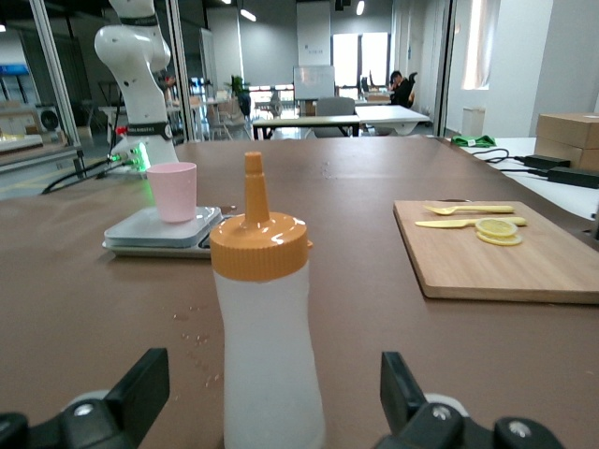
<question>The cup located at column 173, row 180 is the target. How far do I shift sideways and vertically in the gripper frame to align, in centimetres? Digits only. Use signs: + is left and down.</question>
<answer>[17.5, -8.4]</answer>
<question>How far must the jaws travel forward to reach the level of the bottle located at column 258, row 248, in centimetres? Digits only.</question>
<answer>1.8</answer>
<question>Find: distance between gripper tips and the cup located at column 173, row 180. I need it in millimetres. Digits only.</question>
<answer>429</answer>
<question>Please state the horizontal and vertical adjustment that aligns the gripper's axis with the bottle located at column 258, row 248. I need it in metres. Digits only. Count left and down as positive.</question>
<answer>[0.010, -0.047]</answer>
